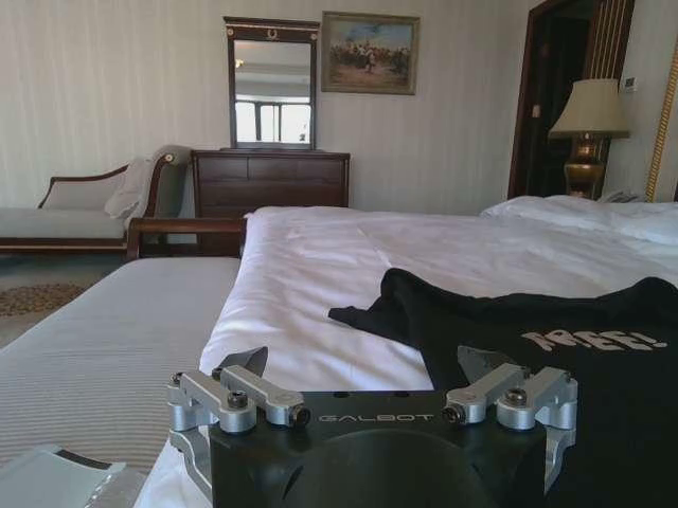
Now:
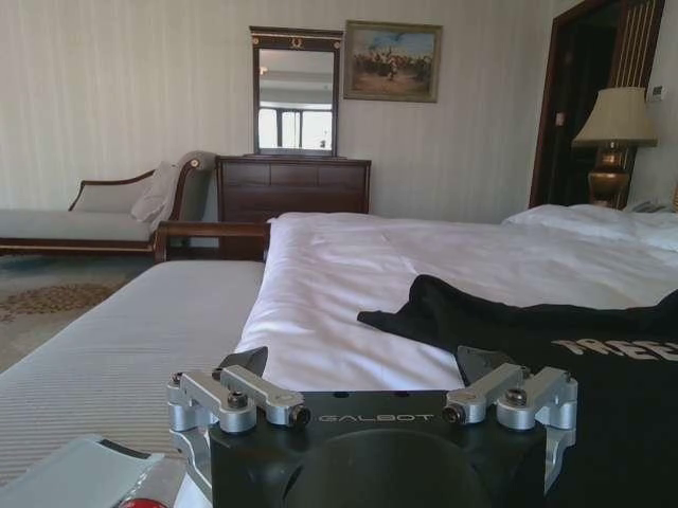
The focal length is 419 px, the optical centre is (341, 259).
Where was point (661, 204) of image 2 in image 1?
[634, 195]
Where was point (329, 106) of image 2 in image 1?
[307, 99]
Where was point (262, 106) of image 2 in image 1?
[238, 99]
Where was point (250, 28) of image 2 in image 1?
[224, 18]
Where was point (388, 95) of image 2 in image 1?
[366, 88]
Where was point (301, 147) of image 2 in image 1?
[280, 141]
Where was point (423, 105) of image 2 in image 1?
[401, 97]
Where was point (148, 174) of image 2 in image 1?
[122, 169]
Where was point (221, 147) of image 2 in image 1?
[197, 141]
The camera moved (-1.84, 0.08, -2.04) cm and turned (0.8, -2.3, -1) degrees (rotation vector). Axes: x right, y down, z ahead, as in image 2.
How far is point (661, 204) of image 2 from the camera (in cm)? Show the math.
Same point in image 1: (634, 195)
Lens distortion: small
Without the rotation = (634, 195) rotated by (-0.8, 2.3, 1) degrees = (660, 205)
Disparity in x = 660 − 661 = -1 px, too small to triangulate
Estimated depth ≈ 227.3 cm
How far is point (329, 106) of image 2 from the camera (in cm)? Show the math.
Same point in image 1: (307, 99)
Lens distortion: small
Without the rotation = (307, 99) rotated by (-0.8, 2.3, 1) degrees = (327, 106)
Disparity in x = 327 − 329 = -2 px, too small to triangulate
Estimated depth ≈ 349.6 cm
